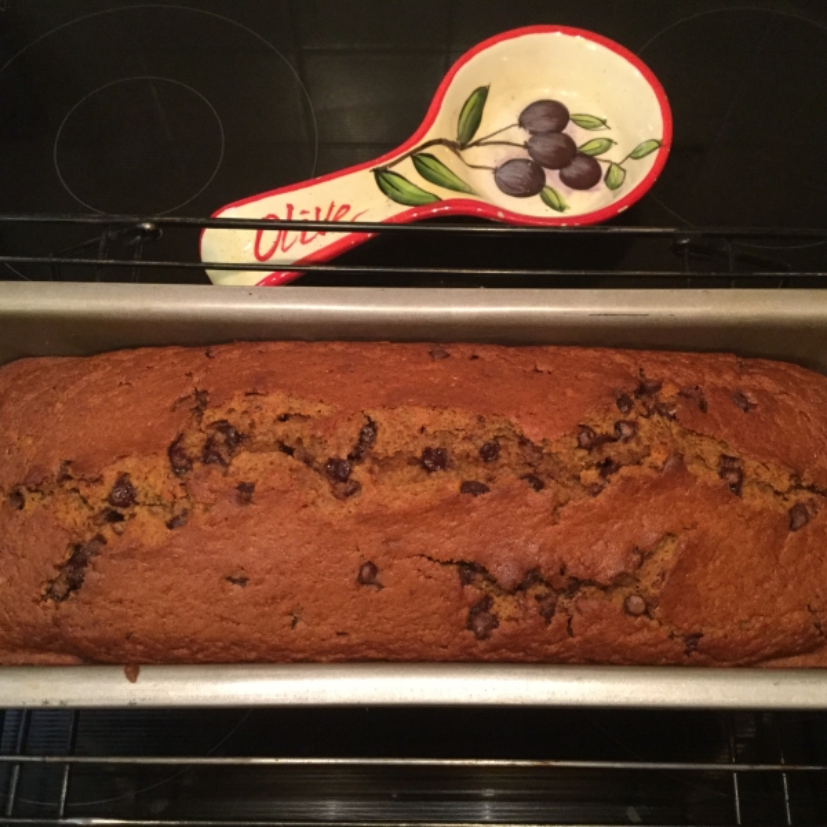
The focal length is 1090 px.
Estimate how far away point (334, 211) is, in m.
0.511
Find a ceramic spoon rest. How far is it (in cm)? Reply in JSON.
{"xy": [483, 155], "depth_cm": 54.1}
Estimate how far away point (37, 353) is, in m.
0.471
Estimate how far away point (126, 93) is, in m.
0.598
